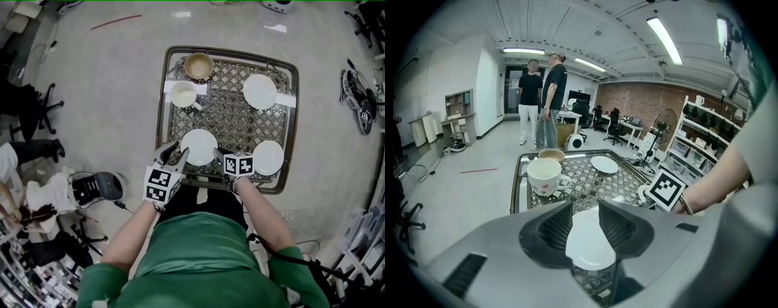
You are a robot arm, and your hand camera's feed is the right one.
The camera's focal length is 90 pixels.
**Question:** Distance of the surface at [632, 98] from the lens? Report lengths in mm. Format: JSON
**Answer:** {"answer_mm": 3064}

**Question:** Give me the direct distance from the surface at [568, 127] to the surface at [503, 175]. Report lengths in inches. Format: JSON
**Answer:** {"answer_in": 58}

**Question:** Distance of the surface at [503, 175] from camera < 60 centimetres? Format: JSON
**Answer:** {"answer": false}

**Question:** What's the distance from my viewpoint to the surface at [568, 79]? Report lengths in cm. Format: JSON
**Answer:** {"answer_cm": 376}

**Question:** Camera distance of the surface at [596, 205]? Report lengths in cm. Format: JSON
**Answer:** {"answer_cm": 29}

